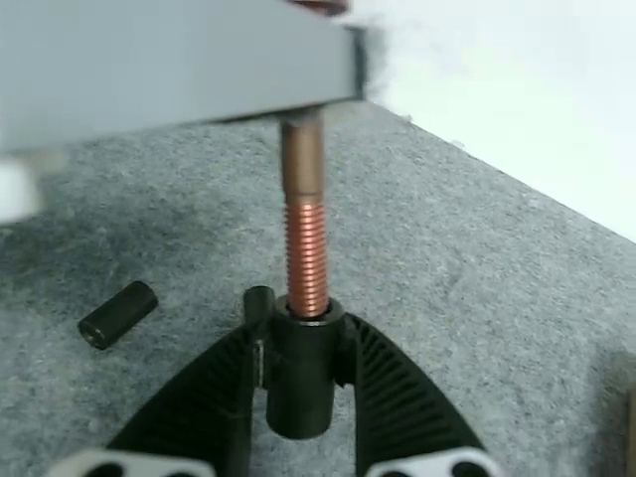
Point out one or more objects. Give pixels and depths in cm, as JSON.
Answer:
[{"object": "spare sleeve", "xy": [117, 314], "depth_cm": 21.7}, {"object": "black sleeve", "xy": [300, 389], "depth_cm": 11.9}]

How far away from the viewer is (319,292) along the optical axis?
4.61 inches

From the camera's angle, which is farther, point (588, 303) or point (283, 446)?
point (588, 303)

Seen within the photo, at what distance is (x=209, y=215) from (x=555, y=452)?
9.50 inches

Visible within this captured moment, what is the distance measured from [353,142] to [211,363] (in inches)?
13.83

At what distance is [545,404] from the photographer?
24.6cm

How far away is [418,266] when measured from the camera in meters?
0.310

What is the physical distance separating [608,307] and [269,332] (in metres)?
0.301

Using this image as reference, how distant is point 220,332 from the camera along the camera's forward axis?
234 millimetres

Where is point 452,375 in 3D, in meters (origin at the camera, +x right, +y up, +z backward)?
(0.068, -0.075, -0.246)

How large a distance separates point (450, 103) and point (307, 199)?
0.392m

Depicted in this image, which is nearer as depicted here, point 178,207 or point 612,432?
point 612,432

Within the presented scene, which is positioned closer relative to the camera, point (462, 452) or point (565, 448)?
point (462, 452)

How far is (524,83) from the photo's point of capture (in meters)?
0.411

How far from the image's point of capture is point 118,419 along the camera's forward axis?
192 mm

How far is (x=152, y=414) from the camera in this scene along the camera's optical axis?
8.4 cm

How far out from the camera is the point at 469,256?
1.089 ft

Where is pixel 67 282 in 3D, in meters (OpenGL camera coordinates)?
(-0.138, -0.023, -0.236)
